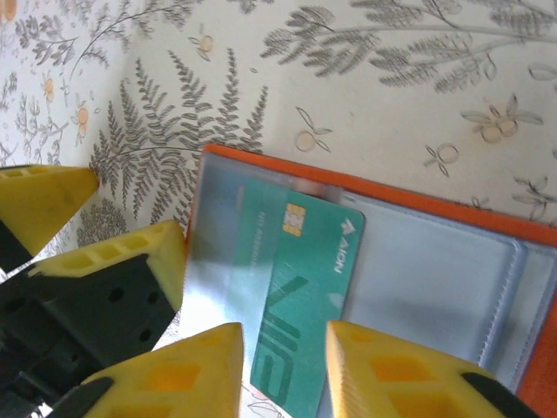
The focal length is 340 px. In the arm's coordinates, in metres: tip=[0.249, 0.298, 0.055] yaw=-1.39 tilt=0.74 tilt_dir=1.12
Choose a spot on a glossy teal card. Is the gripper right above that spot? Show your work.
Glossy teal card: at (305, 288)
Spot straight below the gripper: (346, 302)
Error right in the picture: about -0.018 m
Error up in the picture: about 0.002 m
Picture right, in the arm's axes = (cos(yaw), sin(yaw)) = (cos(-1.39), sin(-1.39)) = (0.180, -0.984)
Picture up, in the arm's axes = (-sin(yaw), cos(yaw)) = (0.984, 0.180)
Move = error right * picture right + error up * picture up = -0.018 * (0.180, -0.984) + 0.002 * (0.984, 0.180) = (-0.001, 0.018) m
Goal = tip + move = (0.249, 0.298) + (-0.001, 0.018) = (0.248, 0.316) m
Length of the move = sqrt((-0.001)^2 + 0.018^2) = 0.018 m
Lined up (within 0.02 m)? 0.018 < 0.02, so yes
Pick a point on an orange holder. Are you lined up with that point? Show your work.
Orange holder: at (418, 198)
Spot straight below the gripper: (346, 302)
Error right in the picture: about 0.025 m
Error up in the picture: about 0.037 m
Picture right, in the arm's axes = (cos(yaw), sin(yaw)) = (cos(-1.39), sin(-1.39)) = (0.180, -0.984)
Picture up, in the arm's axes = (-sin(yaw), cos(yaw)) = (0.984, 0.180)
Move = error right * picture right + error up * picture up = 0.025 * (0.180, -0.984) + 0.037 * (0.984, 0.180) = (0.041, -0.018) m
Goal = tip + move = (0.249, 0.298) + (0.041, -0.018) = (0.290, 0.280) m
Length of the move = sqrt(0.041^2 + (-0.018)^2) = 0.045 m
Lined up (within 0.02 m)? 0.045 >= 0.02, so no
